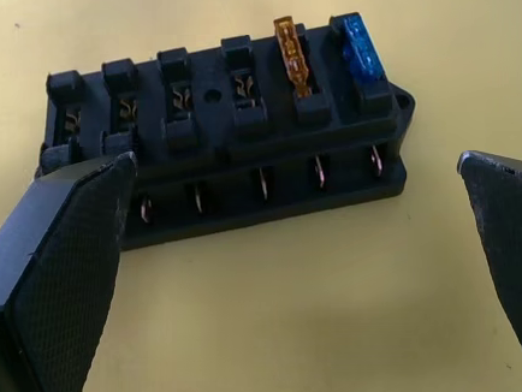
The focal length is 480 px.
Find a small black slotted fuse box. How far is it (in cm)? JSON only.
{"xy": [249, 131], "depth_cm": 11.6}
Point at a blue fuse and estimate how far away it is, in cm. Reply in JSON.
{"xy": [365, 65], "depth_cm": 11.6}
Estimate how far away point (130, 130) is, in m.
0.120
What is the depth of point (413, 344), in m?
0.105
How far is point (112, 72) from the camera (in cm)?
12.8
